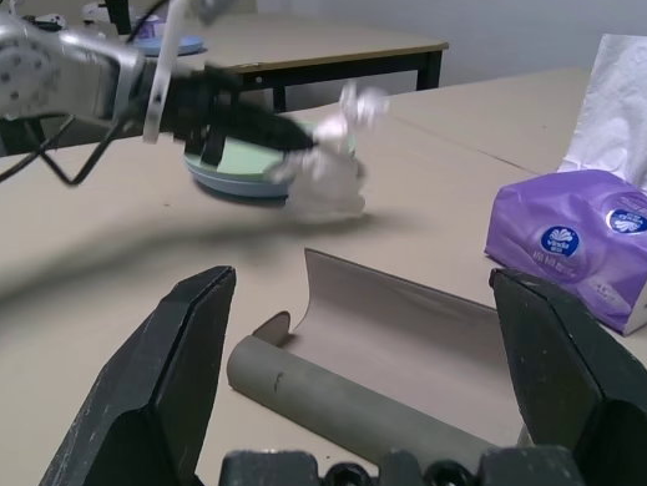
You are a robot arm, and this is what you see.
Q: If I'm looking through this camera, how far away is the surface at (349, 248)? Roughly is fine. Say it as you would aloud.
A: Sixteen inches
Q: Depth of the purple tissue box from the viewer? Roughly is fine. Say it as you would aloud.
A: Thirteen inches
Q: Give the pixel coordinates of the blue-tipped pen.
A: No blue-tipped pen in this image
